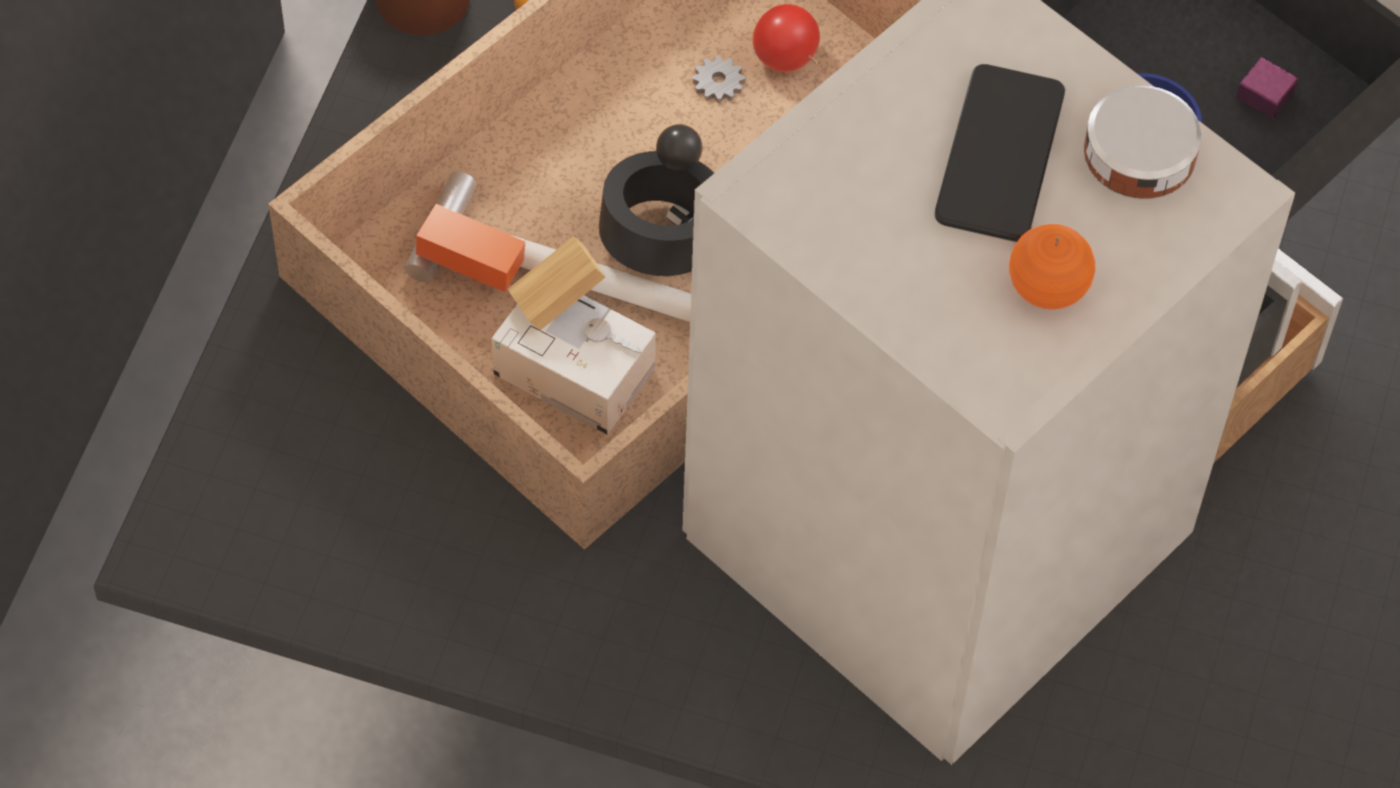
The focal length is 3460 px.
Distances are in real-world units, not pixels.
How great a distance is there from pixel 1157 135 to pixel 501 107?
34.07 inches

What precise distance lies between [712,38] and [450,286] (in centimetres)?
37.4

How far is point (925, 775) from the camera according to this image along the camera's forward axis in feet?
9.638

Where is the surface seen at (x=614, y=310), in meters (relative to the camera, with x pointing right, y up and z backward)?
(-0.078, 0.076, -3.165)

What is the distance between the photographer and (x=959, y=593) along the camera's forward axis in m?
2.699

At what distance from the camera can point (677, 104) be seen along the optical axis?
328.4 centimetres

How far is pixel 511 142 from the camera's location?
3258 mm

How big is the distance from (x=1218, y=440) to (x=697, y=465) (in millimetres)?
440

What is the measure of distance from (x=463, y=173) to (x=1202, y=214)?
85.9 cm

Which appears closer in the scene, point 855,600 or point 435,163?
point 855,600

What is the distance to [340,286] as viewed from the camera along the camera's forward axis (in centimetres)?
307.5

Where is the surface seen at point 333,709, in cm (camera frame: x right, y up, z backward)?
(-38.5, -33.2, -363.7)

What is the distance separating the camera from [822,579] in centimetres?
288.2

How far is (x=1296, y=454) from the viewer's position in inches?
122.31

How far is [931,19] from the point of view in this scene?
2.679 m

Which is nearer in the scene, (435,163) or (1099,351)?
(1099,351)

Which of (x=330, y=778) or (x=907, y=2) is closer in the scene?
(x=907, y=2)
